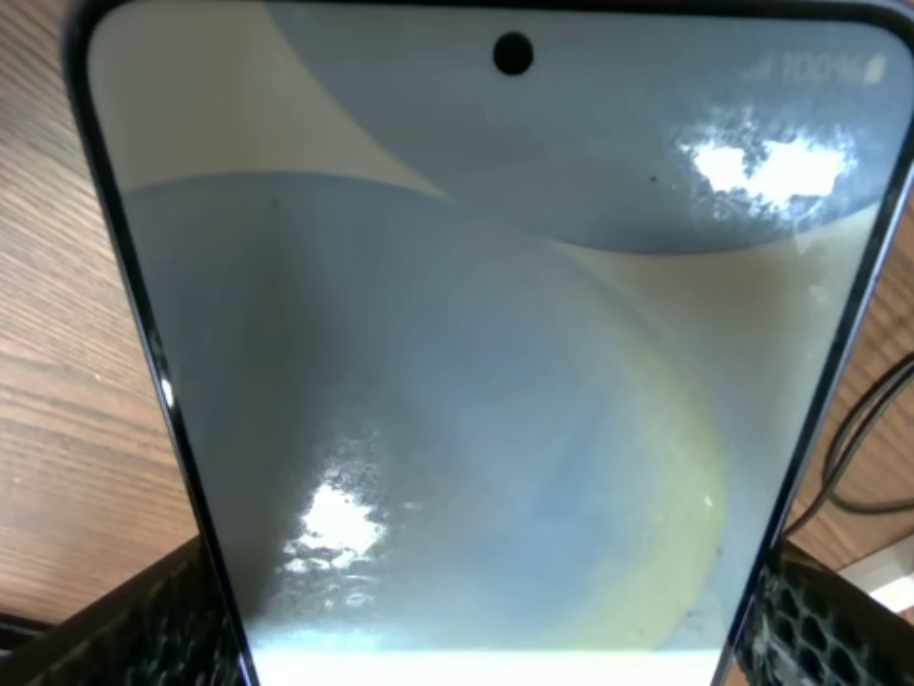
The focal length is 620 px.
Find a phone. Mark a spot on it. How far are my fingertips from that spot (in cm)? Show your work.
Where the fingertips would meet: at (498, 563), depth ≈ 9.5 cm
Phone: at (499, 221), depth ≈ 6.0 cm
Ahead = object depth − fingertip depth = 6.0 − 9.5 = -3.5 cm
Right of the fingertips ≈ 0.1 cm
Down from the fingertips ≈ -4.6 cm
Total distance = √(ahead² + right² + down²) = √((-3.5)² + 0.1² + (-4.6)²) = 5.8 cm
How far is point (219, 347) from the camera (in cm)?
6.6
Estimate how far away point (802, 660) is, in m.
0.077
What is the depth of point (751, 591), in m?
0.086
